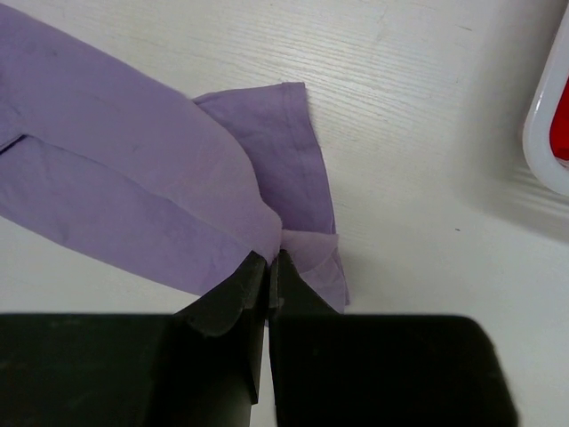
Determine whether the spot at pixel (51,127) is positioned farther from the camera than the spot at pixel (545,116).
Yep
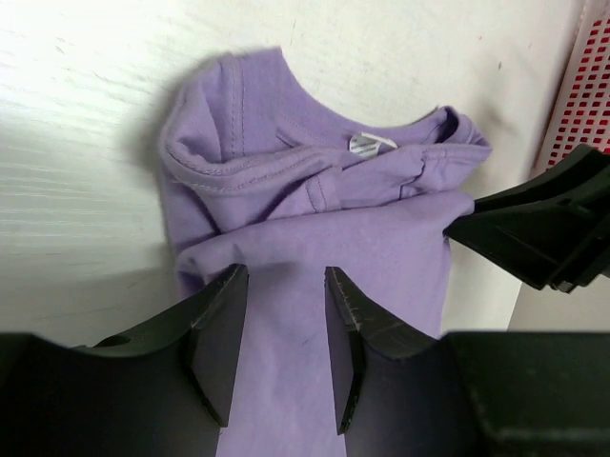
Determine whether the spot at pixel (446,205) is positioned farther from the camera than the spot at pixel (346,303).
Yep
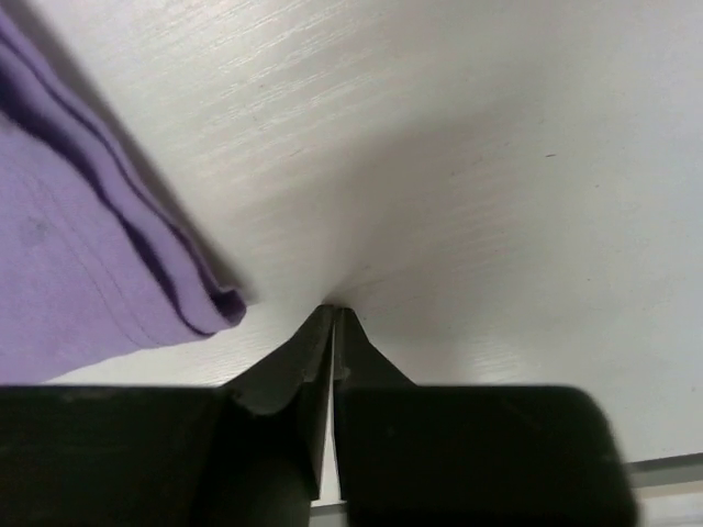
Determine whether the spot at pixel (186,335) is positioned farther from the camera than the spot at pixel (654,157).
Yep
